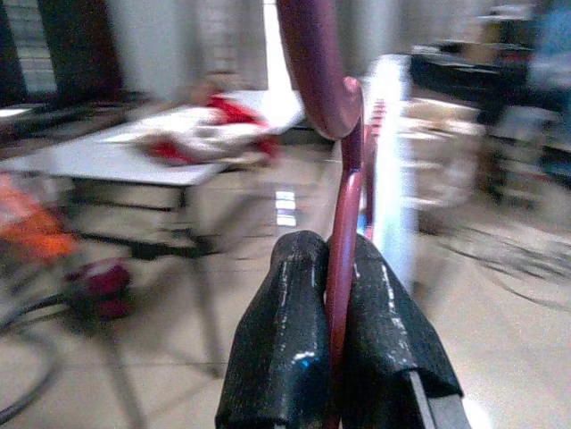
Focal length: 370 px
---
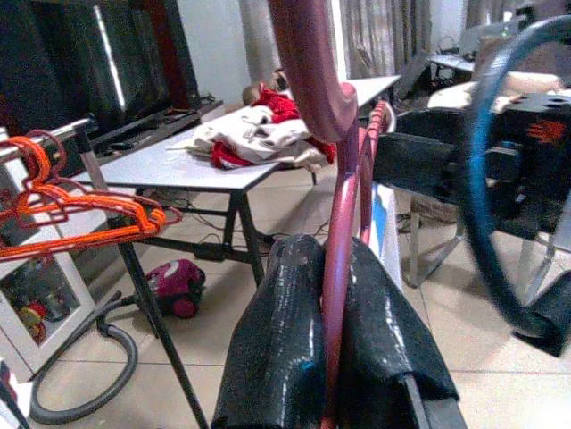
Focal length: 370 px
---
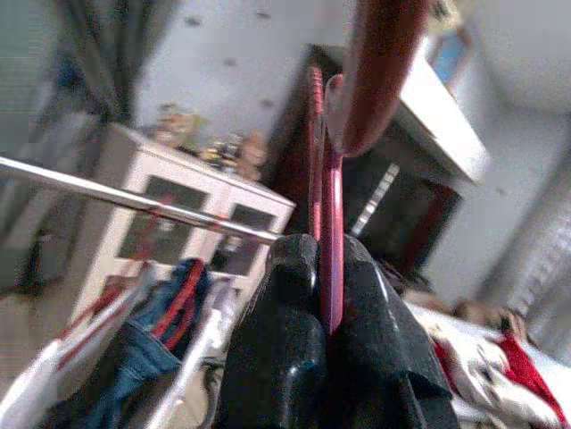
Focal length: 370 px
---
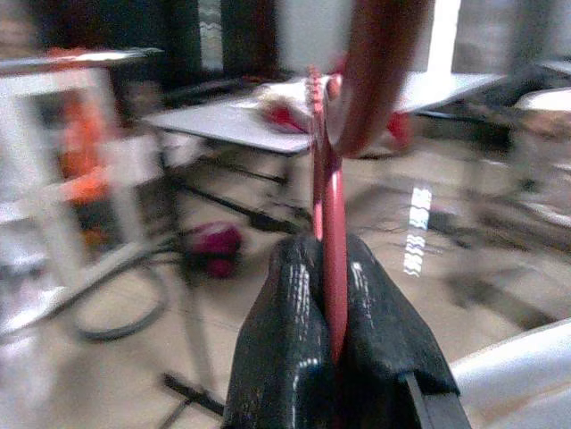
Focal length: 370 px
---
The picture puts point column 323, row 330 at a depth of 60 mm.
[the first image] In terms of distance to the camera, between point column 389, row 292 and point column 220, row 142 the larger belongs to point column 220, row 142.
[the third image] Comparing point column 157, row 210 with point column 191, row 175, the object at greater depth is point column 191, row 175.
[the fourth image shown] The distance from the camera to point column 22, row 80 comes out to 944 mm.
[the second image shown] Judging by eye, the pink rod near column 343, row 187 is 81 mm from the camera.
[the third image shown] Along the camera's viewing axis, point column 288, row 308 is 62 mm out.
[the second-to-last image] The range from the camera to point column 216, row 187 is 1138 mm.
